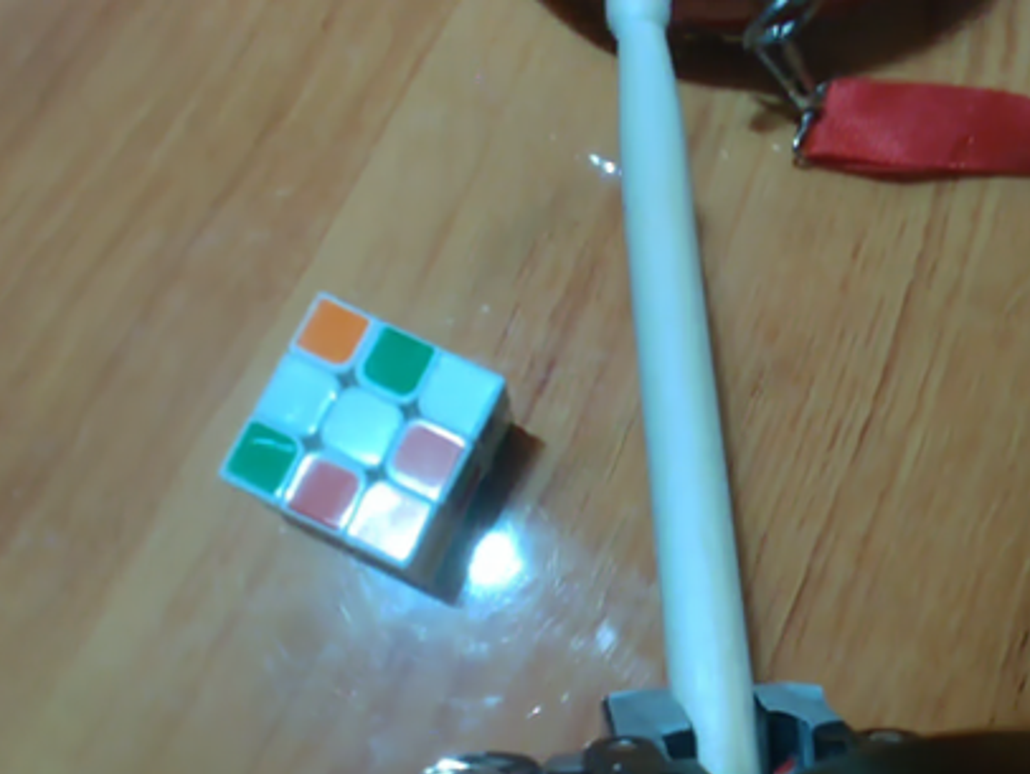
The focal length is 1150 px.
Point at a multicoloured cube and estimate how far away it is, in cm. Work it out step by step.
Location: (374, 435)
Endpoints: (322, 534), (418, 342)
Span in the image = sqrt((418 - 322)**2 + (534 - 342)**2) = 215 px
Physical span ~ 5.4 cm
Distance = focal length * physical span / span in the image = 1150 * 5.4 / 215 = 28.9 cm
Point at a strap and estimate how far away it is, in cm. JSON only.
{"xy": [896, 128], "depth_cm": 34.3}
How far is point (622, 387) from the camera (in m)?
0.345
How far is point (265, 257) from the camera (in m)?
0.360
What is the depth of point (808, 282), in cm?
34.9
